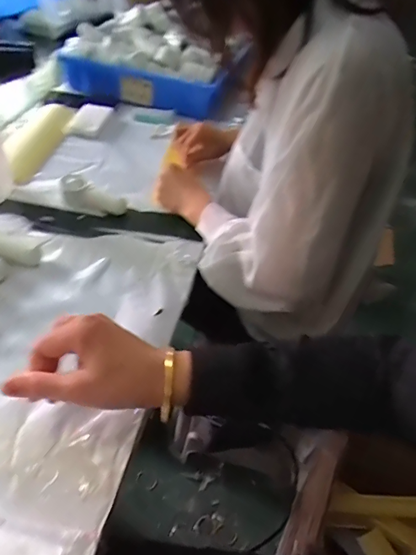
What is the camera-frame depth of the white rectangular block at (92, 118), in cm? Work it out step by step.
Edge pixels: (66, 135), (113, 108)
True size across the line of sight ≈ 11.0 cm
Size in the image = √((113 - 66)² + (135 - 108)²) = 54 px
Focal length ≈ 430 px
Depth = focal length × true size / size in the image = 430 × 11.0 / 54 = 87.6 cm
